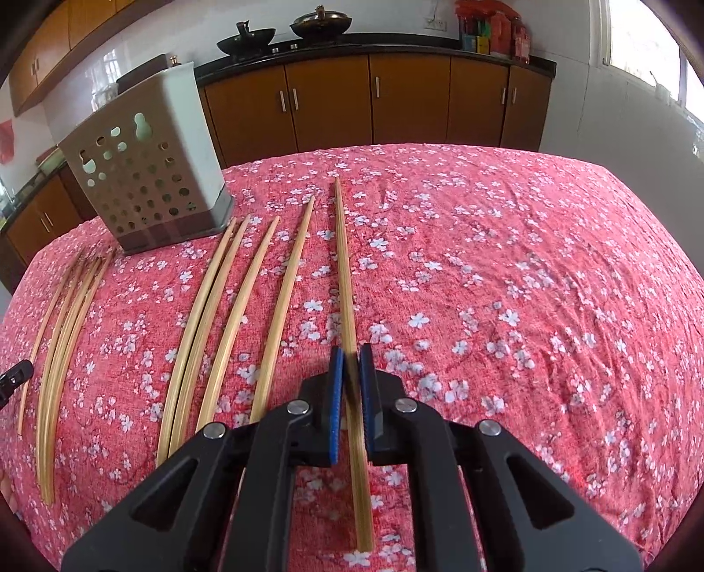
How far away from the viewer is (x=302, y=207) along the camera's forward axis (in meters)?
0.223

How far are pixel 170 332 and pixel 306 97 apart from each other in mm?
1255

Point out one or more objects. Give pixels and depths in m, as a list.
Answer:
- holder (144,185): 0.159 m
- open cloth (528,285): 0.154 m

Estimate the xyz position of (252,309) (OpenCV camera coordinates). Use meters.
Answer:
(-0.060, 0.014, 0.156)

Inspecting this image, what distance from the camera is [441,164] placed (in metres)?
0.269

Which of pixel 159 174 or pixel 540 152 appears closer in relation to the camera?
pixel 159 174

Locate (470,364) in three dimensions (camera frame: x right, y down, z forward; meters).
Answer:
(0.060, 0.040, 0.125)

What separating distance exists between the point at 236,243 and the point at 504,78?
5.417ft

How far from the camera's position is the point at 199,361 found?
132 mm

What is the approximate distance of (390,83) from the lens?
3.345 feet

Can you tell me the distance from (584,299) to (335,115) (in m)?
1.305

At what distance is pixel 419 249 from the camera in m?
0.182

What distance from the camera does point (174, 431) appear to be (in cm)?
10.3

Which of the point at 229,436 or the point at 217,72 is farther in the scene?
the point at 217,72

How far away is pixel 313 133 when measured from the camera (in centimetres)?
117.4

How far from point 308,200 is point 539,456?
0.247 m

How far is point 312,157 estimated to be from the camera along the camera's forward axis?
0.950ft

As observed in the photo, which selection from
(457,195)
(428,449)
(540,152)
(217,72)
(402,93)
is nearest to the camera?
(428,449)
